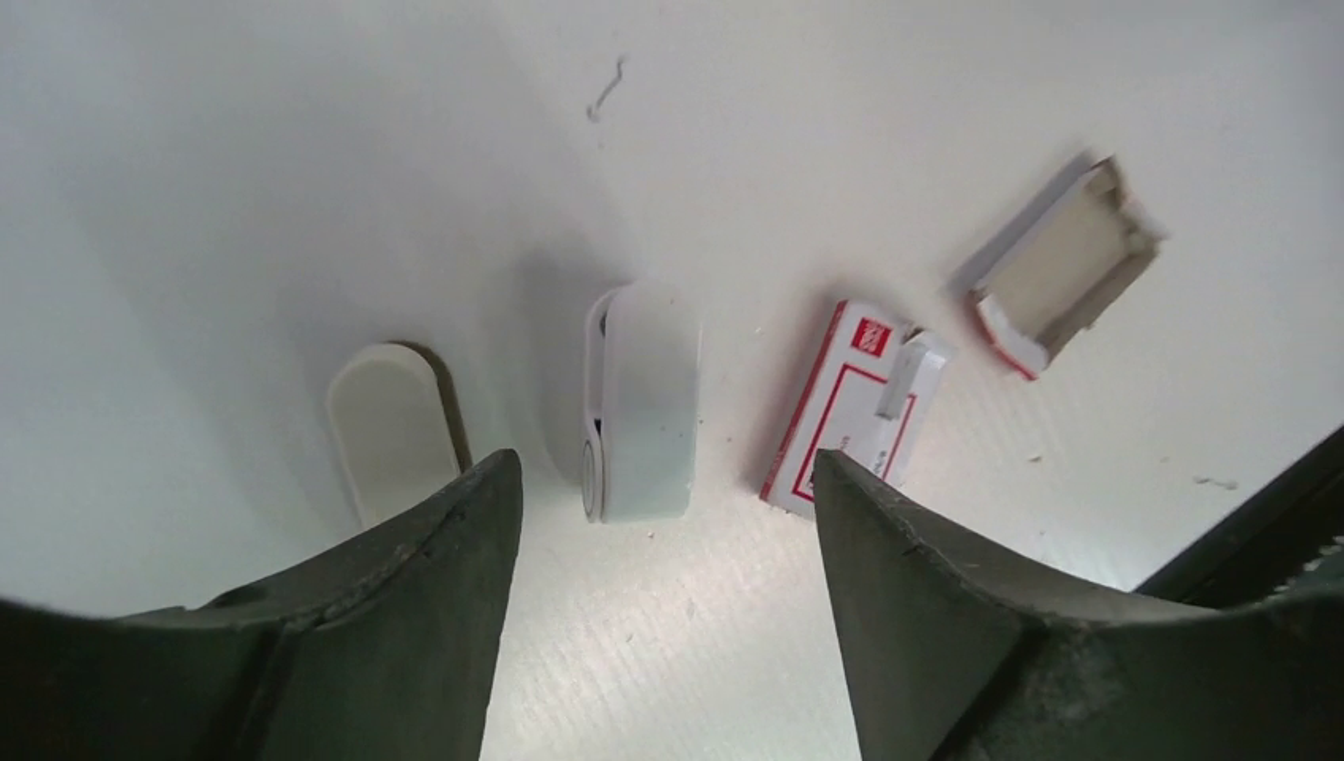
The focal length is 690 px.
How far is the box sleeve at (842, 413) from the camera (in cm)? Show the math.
True span ≈ 3.9 cm
Edges: (802, 397), (914, 441)
Span in the image = √((914 − 802)² + (441 − 397)²) = 120 px
Distance = focal length × true span / span in the image = 690 × 3.9 / 120 = 22.4 cm
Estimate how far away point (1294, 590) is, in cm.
28.2
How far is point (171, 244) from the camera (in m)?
0.169
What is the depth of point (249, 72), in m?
0.172
